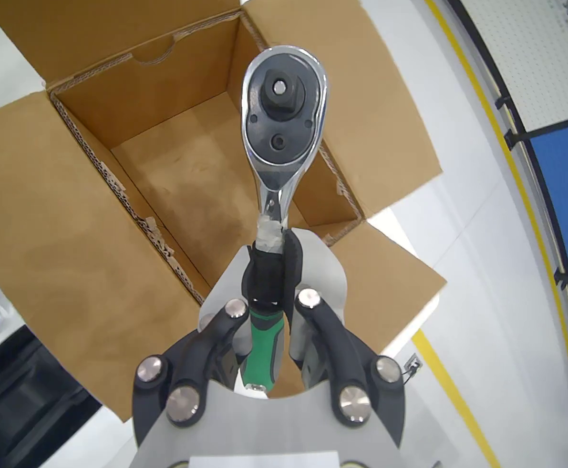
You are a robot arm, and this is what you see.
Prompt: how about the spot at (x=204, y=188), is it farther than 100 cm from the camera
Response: no

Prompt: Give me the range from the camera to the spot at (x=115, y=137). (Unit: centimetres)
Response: About 33.5 cm from the camera.

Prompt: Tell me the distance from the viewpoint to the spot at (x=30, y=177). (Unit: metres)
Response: The camera is 0.188 m from the spot at (x=30, y=177).

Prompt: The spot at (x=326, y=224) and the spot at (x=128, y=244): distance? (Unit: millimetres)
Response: Just about 286 mm.

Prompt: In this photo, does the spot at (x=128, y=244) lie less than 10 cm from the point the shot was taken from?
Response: no

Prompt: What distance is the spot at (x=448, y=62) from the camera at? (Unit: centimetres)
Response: It's roughly 161.4 cm from the lens.

